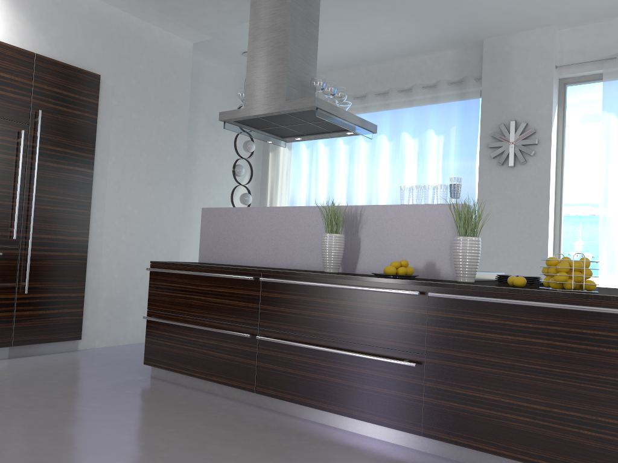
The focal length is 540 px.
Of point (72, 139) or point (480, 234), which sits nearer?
point (72, 139)

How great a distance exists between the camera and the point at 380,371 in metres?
2.79

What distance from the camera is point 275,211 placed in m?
3.91

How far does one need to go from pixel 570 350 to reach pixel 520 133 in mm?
3893

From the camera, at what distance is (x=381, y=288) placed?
2777 millimetres

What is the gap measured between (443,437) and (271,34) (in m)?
3.11

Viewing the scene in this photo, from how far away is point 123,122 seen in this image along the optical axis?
5142 mm

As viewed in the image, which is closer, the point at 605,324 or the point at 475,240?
the point at 605,324

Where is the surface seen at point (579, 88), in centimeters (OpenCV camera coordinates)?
(286, -151, 567)

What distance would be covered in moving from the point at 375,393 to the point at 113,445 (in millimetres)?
1317

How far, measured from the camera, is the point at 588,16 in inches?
211

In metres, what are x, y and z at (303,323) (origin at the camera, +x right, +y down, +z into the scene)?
(-0.03, 0.53, 3.11)

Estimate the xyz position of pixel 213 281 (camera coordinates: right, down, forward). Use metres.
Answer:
(-0.64, 0.33, 3.57)

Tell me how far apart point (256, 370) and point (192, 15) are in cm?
356

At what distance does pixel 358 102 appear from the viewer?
708cm

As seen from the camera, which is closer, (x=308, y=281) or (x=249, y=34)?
(x=308, y=281)

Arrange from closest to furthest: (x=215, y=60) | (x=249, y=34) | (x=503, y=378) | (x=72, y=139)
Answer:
1. (x=503, y=378)
2. (x=249, y=34)
3. (x=72, y=139)
4. (x=215, y=60)

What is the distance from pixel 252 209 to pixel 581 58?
12.9 ft

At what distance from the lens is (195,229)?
277 inches

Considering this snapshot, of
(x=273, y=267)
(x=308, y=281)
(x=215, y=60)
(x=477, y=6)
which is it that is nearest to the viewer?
(x=308, y=281)

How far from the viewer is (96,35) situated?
4901 millimetres

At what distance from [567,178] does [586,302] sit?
3865mm

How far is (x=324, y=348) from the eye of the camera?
116 inches
